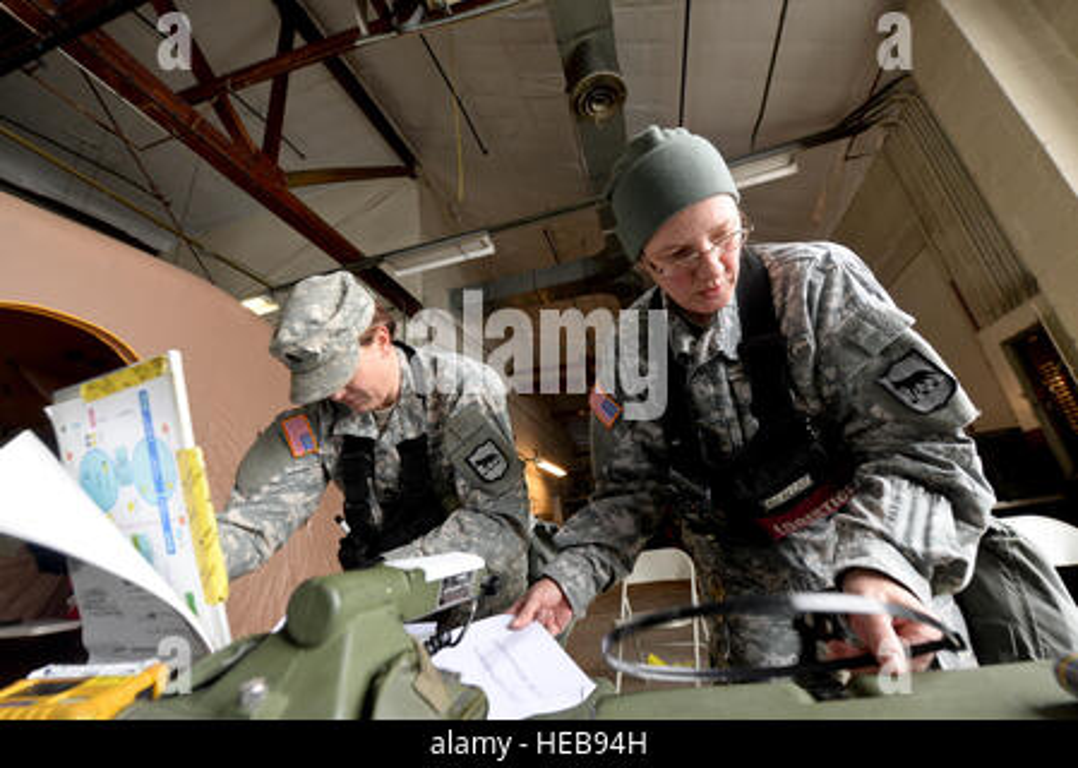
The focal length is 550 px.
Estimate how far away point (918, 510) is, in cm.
65.1
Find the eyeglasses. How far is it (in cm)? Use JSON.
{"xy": [697, 255], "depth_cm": 84.6}
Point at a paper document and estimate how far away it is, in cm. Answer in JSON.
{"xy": [517, 668], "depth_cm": 64.6}
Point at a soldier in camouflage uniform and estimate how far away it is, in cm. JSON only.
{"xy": [827, 382], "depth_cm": 82.6}
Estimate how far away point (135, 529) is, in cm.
62.7
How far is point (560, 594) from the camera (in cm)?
79.6
